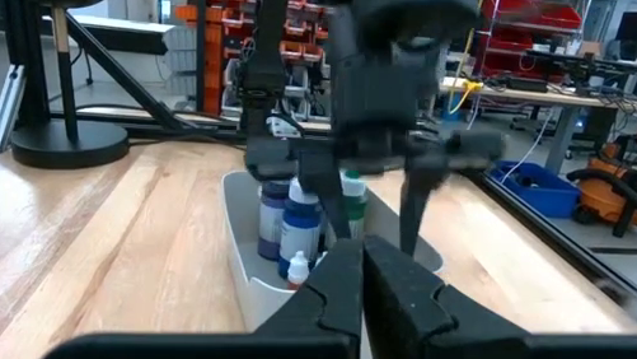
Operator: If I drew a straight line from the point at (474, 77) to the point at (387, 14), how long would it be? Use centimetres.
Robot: 231.2 centimetres
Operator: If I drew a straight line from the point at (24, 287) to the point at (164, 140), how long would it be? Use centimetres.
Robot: 40.2 centimetres
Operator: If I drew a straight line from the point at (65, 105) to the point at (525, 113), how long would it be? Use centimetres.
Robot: 408.7 centimetres
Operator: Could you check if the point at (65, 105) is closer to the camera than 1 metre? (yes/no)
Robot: yes
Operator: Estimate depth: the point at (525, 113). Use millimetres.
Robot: 3905 millimetres
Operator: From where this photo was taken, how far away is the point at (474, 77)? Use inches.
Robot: 92.7 inches
